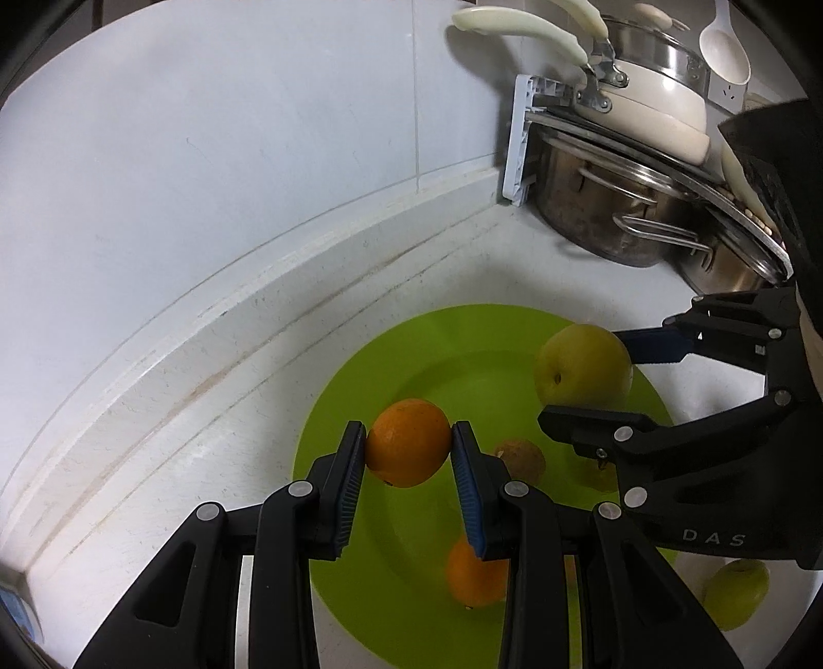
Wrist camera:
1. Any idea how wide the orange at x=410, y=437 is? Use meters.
About 0.028 meters, judging by the image.
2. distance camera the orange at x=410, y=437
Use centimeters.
Looks like 10.3 centimeters.
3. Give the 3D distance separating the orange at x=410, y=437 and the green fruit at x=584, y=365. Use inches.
I get 3.2 inches.
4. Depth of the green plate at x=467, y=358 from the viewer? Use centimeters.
Roughly 19.1 centimeters from the viewpoint.
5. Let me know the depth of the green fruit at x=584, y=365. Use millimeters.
121 millimeters.
